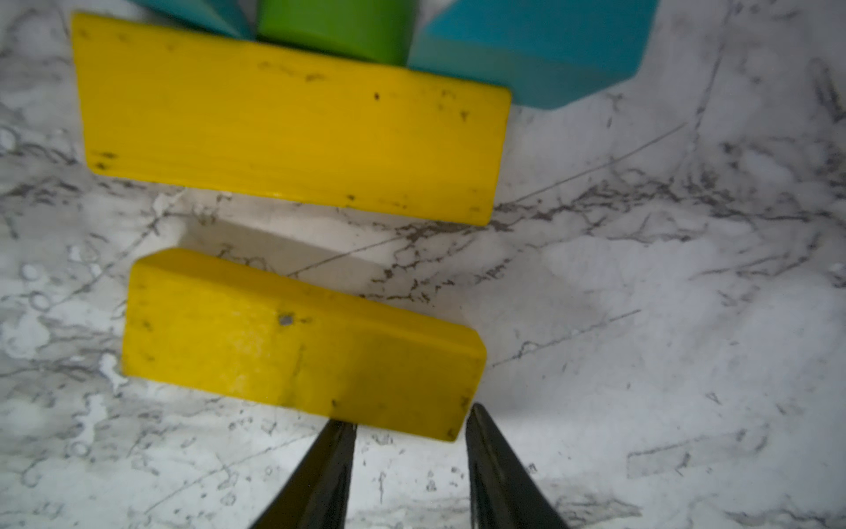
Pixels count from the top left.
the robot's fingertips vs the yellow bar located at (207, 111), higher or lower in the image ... Lower.
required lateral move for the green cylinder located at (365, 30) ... Left.
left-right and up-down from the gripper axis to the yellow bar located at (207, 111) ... Left by 4.3 cm; up by 8.6 cm.
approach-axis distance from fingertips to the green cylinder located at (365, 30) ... 1.1 cm.
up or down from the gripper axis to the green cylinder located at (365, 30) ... Up.
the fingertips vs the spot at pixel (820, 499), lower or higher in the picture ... Higher.
